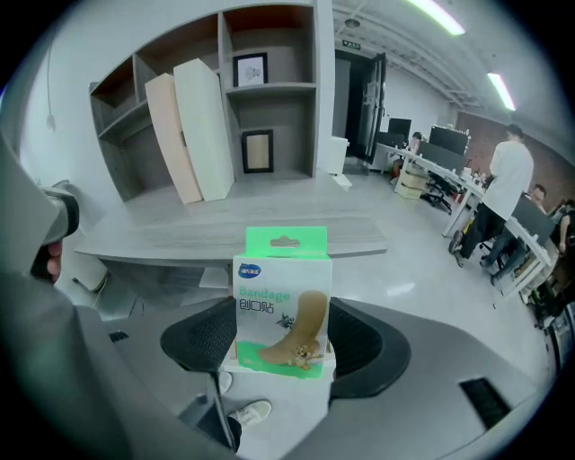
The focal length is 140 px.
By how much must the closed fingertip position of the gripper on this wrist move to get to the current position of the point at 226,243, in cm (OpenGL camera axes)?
(-8.9, 3.0, -10.0)

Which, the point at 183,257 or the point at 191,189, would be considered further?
the point at 191,189

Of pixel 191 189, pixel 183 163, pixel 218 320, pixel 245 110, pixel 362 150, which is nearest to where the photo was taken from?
pixel 218 320

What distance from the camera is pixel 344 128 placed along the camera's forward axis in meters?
2.54

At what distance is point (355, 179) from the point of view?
240.2 cm

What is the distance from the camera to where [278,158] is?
49.2cm

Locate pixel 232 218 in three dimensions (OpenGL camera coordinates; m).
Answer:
(-0.108, 0.022, -0.258)

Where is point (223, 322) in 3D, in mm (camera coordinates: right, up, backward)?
(-39, -58, -70)

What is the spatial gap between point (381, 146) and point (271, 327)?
3.31 m

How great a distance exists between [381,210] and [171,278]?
2.19m

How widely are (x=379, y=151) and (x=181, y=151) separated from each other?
11.539 feet

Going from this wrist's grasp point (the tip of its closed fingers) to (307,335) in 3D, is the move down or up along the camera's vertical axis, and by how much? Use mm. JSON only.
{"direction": "down", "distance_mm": 18}

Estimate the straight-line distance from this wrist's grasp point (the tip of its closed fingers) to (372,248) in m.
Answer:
0.17

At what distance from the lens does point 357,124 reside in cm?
222.9

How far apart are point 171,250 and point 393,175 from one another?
353.5 centimetres

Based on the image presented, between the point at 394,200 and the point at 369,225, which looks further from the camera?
the point at 394,200

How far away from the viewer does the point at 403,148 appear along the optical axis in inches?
67.55

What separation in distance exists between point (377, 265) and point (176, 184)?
1292mm

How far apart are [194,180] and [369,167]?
3.45 m

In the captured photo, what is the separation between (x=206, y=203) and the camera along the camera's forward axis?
0.32 metres

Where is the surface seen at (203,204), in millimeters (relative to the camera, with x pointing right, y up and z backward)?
(-211, 65, -311)

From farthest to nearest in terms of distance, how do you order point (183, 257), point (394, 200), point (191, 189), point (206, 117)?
1. point (394, 200)
2. point (191, 189)
3. point (206, 117)
4. point (183, 257)

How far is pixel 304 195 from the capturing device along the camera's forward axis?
0.33 metres

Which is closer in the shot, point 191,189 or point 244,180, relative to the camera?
point 191,189

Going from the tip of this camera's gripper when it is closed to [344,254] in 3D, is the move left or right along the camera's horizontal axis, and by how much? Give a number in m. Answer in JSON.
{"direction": "right", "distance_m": 0.091}

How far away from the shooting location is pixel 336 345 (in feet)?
0.22

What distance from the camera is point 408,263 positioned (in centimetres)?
95.2
